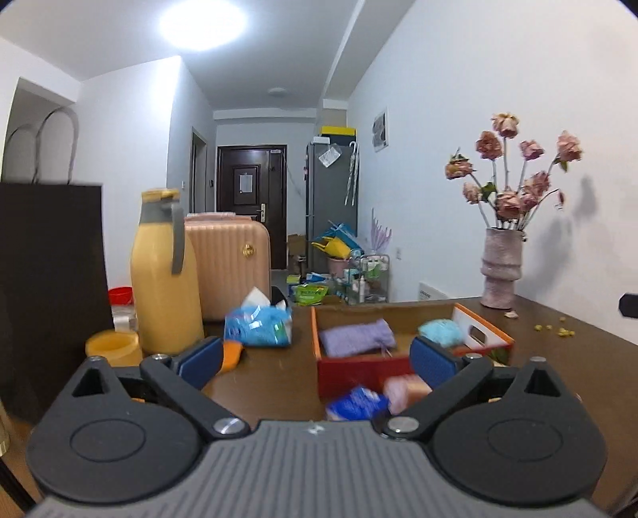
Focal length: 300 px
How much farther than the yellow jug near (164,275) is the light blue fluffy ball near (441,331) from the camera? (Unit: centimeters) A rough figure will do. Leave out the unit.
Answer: 8
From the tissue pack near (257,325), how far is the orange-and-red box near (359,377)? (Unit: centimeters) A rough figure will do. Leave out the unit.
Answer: 24
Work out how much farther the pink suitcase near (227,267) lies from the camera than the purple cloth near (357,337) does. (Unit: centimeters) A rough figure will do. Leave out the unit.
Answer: 10
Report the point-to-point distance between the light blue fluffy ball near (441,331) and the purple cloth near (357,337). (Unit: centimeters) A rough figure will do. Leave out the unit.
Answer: 17
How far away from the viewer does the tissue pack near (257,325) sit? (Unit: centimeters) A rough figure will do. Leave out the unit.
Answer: 55
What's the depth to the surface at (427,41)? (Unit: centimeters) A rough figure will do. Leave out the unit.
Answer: 134
